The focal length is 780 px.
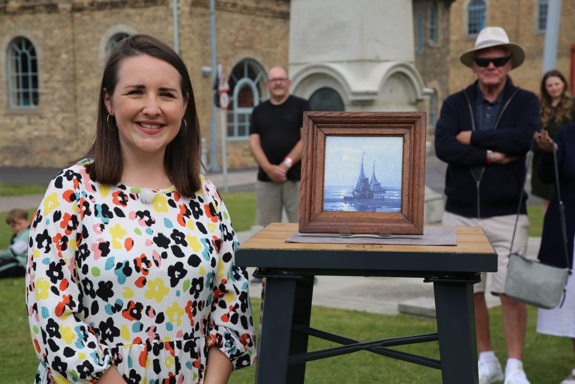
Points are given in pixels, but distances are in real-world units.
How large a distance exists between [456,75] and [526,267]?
39.2 metres

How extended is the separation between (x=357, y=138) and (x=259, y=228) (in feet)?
19.4

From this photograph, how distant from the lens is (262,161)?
291 inches

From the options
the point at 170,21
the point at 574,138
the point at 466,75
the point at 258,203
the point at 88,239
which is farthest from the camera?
the point at 466,75

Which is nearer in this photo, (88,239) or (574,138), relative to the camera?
(88,239)

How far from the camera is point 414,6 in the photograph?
121ft

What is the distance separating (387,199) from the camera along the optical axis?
8.16ft

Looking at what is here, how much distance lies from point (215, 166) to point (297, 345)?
22865 mm

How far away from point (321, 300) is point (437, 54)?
111 feet

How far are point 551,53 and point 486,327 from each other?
8.32 metres

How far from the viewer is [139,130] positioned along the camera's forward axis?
7.52 feet

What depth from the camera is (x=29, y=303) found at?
83.4 inches

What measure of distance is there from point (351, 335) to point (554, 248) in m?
1.74

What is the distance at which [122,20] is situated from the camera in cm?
2633

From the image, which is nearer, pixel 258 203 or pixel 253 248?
pixel 253 248

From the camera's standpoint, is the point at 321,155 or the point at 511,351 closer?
the point at 321,155

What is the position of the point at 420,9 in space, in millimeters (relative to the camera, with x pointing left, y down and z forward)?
(-6389, -8803, 37406)

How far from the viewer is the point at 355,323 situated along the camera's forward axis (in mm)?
6105

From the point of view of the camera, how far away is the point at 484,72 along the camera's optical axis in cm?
480

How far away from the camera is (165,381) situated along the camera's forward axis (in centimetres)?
228

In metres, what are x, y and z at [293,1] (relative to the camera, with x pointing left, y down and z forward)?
(-0.07, -2.11, 8.59)

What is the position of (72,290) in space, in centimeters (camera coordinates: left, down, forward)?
(59, 27, 211)

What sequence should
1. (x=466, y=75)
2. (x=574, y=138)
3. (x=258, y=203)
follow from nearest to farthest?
1. (x=574, y=138)
2. (x=258, y=203)
3. (x=466, y=75)
